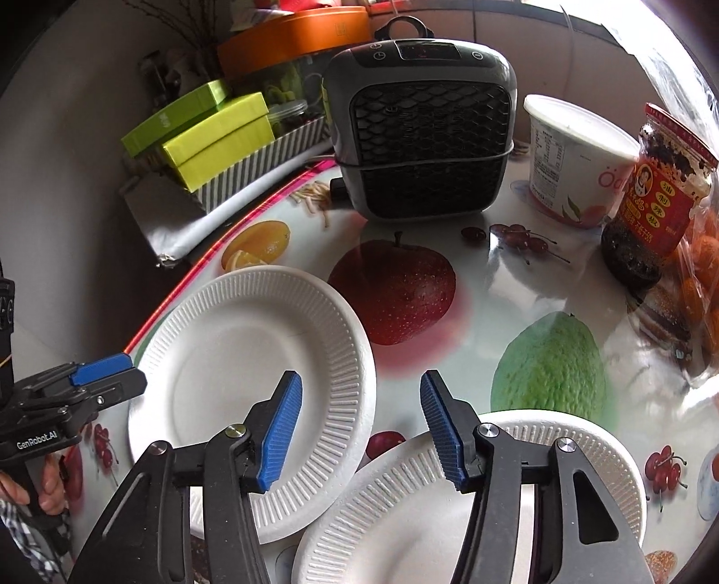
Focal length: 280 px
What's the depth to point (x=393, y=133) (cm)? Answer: Its depth is about 13.1 cm.
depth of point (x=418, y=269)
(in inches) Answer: It's 7.0 in away.
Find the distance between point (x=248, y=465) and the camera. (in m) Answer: Somewhere near 0.064 m.
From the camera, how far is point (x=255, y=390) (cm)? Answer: It's about 15.0 cm away.
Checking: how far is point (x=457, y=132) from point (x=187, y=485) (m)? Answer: My estimate is 0.200 m.
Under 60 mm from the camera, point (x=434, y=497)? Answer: no
